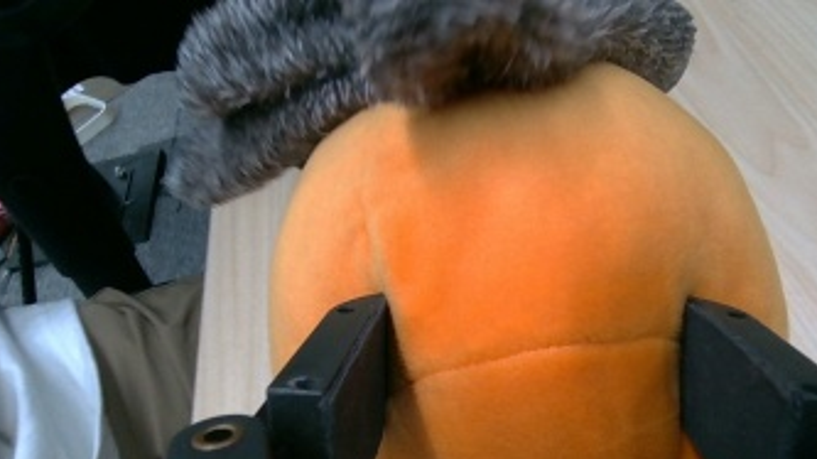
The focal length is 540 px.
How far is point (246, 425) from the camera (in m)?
0.06
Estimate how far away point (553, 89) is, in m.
0.11
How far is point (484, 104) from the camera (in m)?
0.10
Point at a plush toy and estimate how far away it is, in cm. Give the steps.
Position in the image: (521, 197)
Edges: (273, 293), (781, 293)
Span in the image = 781 - 273 = 508 px
Actual span ≈ 9.4 cm
Depth = focal length · actual span / span in the image = 540 · 9.4 / 508 = 10.0 cm
